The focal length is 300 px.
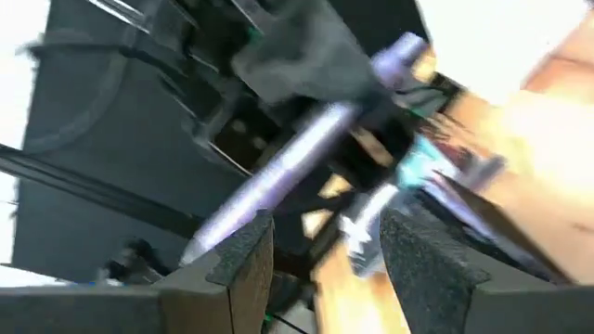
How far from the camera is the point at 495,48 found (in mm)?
362

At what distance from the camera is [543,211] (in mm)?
303

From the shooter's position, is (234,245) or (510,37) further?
(510,37)

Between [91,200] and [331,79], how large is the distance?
54.2 centimetres

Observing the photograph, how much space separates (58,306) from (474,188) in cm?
42.8

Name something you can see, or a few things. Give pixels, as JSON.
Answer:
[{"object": "pen", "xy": [306, 149]}]

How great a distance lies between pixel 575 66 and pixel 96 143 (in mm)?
1485

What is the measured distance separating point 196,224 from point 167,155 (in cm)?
86.8

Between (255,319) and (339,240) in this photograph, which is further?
(339,240)

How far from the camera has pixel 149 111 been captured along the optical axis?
124.4 cm

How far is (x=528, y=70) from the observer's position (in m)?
0.377

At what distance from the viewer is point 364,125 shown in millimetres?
133

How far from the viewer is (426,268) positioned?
0.242ft

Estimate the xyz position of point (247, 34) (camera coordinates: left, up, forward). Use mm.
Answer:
(30, 79, 177)

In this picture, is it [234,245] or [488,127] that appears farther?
[488,127]

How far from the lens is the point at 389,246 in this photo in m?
0.095

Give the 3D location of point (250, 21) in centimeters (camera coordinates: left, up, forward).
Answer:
(2.7, 8.3, 17.0)

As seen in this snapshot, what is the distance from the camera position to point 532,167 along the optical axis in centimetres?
33.2
